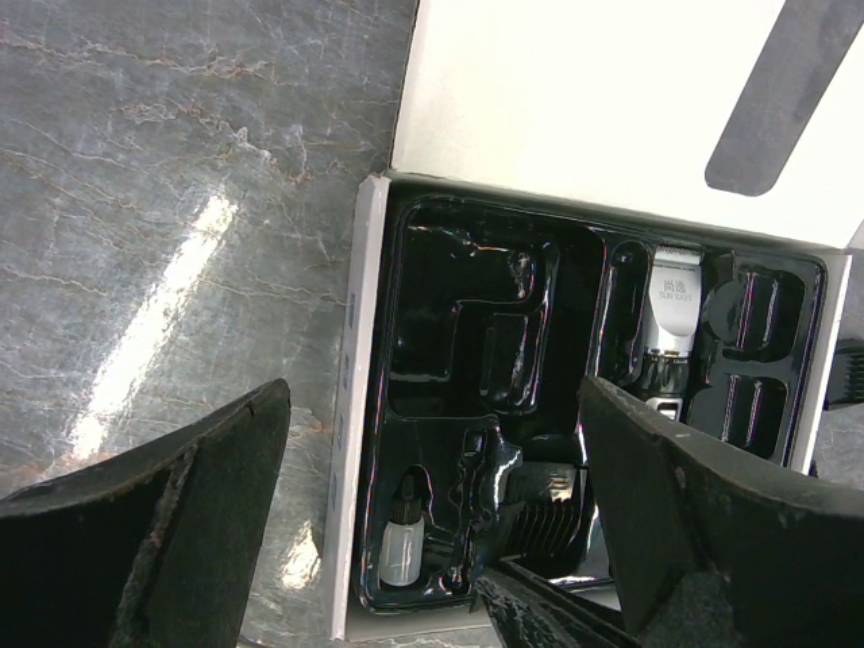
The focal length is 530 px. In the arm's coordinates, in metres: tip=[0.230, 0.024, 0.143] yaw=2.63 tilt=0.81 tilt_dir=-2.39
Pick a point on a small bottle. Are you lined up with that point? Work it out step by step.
Small bottle: at (402, 533)
Where the gripper would land if lowered vertically: (379, 347)
Gap right in the picture ≈ 0.011 m
Gap up in the picture ≈ -0.089 m
Picture right, in the arm's axes = (cos(yaw), sin(yaw)) = (cos(2.63), sin(2.63)) = (-0.872, 0.490)
Picture up, in the arm's axes = (-sin(yaw), cos(yaw)) = (-0.490, -0.872)
Move = gap right · picture right + gap up · picture up = 0.011 · (-0.872, 0.490) + (-0.089) · (-0.490, -0.872) = (0.034, 0.083) m
New position = tip + move = (0.230, 0.024) + (0.034, 0.083) = (0.264, 0.107) m
Distance to move = √(0.034² + 0.083²) = 0.090 m
Lined up (within 0.02 m)? 0.090 ≥ 0.02, so no
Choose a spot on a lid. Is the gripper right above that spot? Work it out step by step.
Lid: at (712, 114)
Where the gripper would land if lowered vertically: (379, 347)
Gap right in the picture ≈ 0.143 m
Gap up in the picture ≈ 0.100 m
Picture right, in the arm's axes = (cos(yaw), sin(yaw)) = (cos(2.63), sin(2.63)) = (-0.872, 0.490)
Picture up, in the arm's axes = (-sin(yaw), cos(yaw)) = (-0.490, -0.872)
Move = gap right · picture right + gap up · picture up = 0.143 · (-0.872, 0.490) + 0.100 · (-0.490, -0.872) = (-0.174, -0.017) m
New position = tip + move = (0.230, 0.024) + (-0.174, -0.017) = (0.056, 0.007) m
Distance to move = √((-0.174)² + (-0.017)²) = 0.175 m
Lined up (within 0.02 m)? 0.175 ≥ 0.02, so no
